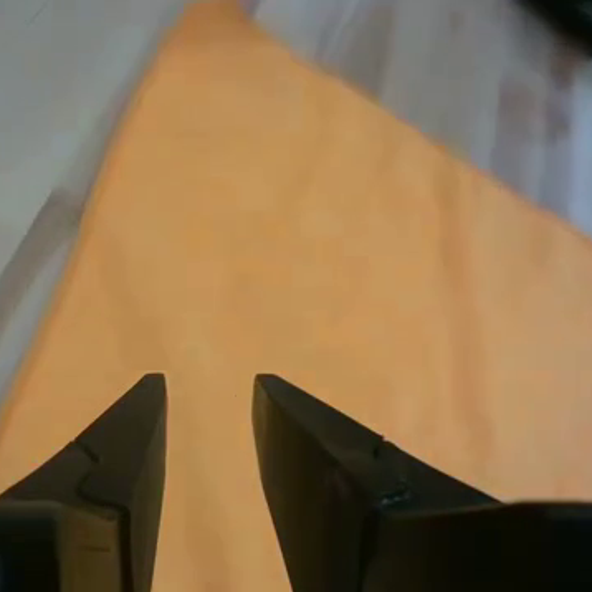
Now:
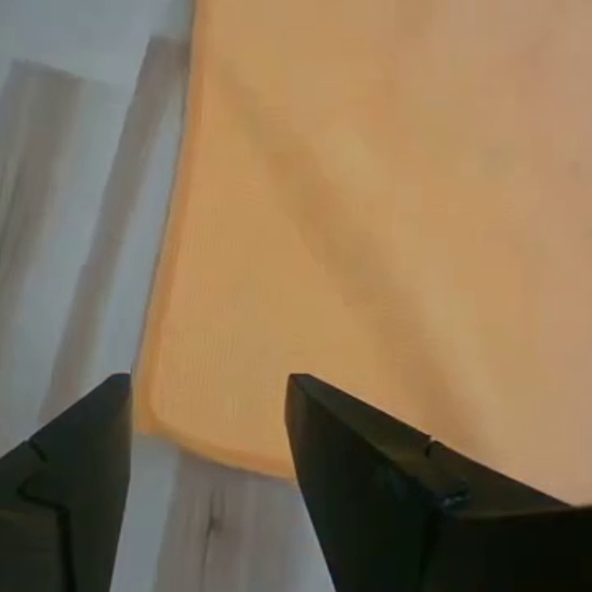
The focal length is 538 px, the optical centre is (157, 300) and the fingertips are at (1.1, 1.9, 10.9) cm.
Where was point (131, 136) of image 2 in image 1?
[9, 278]
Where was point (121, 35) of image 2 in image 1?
[28, 180]
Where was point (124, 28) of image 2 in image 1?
[32, 175]
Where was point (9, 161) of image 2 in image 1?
out of view
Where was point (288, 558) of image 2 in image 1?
out of view
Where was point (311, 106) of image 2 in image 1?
[172, 288]
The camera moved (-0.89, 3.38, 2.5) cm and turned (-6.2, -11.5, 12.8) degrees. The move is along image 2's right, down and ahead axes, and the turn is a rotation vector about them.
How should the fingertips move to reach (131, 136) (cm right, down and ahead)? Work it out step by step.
Match in image 1: (9, 278)
Lens distortion: small
Corrected for the turn = (9, 278) rotated by (6.2, 11.5, -12.8) degrees = (112, 242)
Shift in y = 242 - 136 = 106 px
Pixels from centre = 242 - 300 = -58 px
Depth = (focal length * move down - pixels from centre * move ahead) / shift = (538 * 3.38 - (-58) * 2.5) / 106 = (1818.44 - (-145)) / 106 = 1963.44 / 106 = 18.5 cm
Right of the camera = (x - centre x) * depth / focal length = (131 - 157) * 18.5 / 538 = -0.9 cm
Down from the camera = (y - centre y) * depth / focal length = (136 - 300) * 18.5 / 538 = -5.6 cm
Offset = (right, down, depth) - fingertips = (-0.9, -5.6, 18.5) - (1.1, 1.9, 10.9) = (-2.0, -7.5, 7.6) cm
Is that point where the fingertips would close? no
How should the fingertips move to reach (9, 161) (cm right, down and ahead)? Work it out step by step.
Match in image 1: out of view, so can't triangulate
Depth by eye ≈ 17.6 cm
Right of the camera = (x - centre x) * depth / focal length = (9 - 157) * 17.6 / 538 = -4.8 cm
Down from the camera = (y - centre y) * depth / focal length = (161 - 300) * 17.6 / 538 = -4.5 cm
Offset = (right, down, depth) - fingertips = (-4.8, -4.5, 17.6) - (1.1, 1.9, 10.9) = (-5.9, -6.4, 6.7) cm
Is that point where the fingertips would close? no
